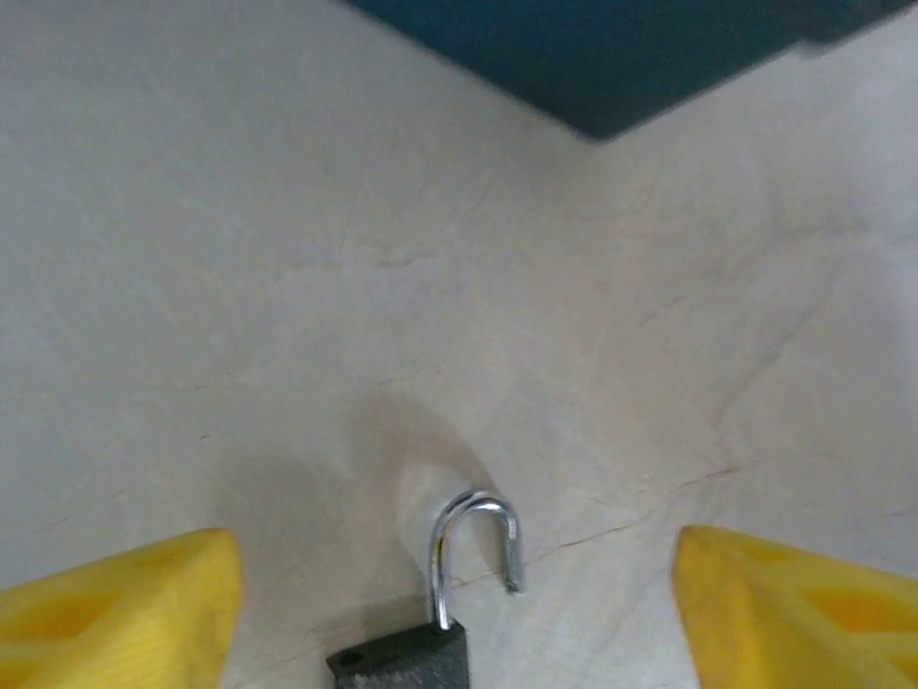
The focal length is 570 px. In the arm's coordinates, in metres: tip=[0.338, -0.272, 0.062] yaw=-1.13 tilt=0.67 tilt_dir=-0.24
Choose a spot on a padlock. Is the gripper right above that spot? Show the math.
Padlock: pixel (409, 665)
Going straight down, the gripper lands at: (374, 506)
Gap right in the image ≈ 0.005 m
Gap up in the image ≈ -0.033 m
Image right, in the arm's axes = (cos(yaw), sin(yaw)) = (cos(-1.13), sin(-1.13)) = (0.427, -0.904)
Image up, in the arm's axes = (-sin(yaw), cos(yaw)) = (0.904, 0.427)
Move = gap right × image right + gap up × image up = 0.005 × (0.427, -0.904) + (-0.033) × (0.904, 0.427) = (-0.028, -0.019) m
New position = tip + move = (0.338, -0.272) + (-0.028, -0.019) = (0.310, -0.291) m
Length of the move = √((-0.028)² + (-0.019)²) = 0.034 m
Lined up (within 0.02 m)? 0.034 ≥ 0.02, so no
